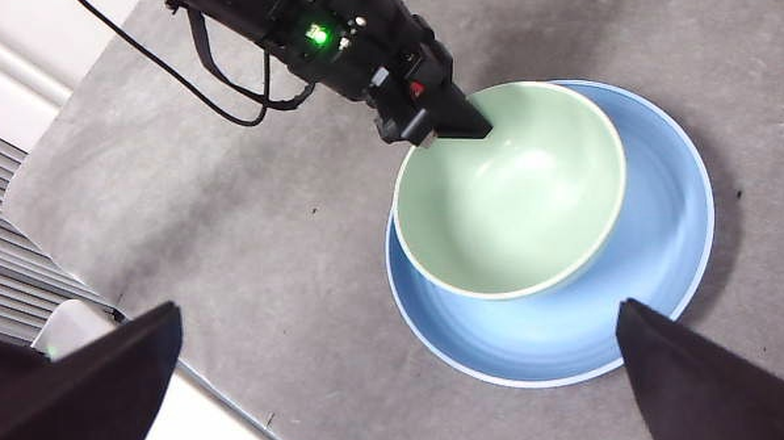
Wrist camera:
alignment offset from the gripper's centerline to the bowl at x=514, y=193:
Right 8cm; down 8cm.
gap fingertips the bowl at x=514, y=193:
28cm.
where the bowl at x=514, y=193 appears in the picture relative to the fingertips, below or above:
Above.
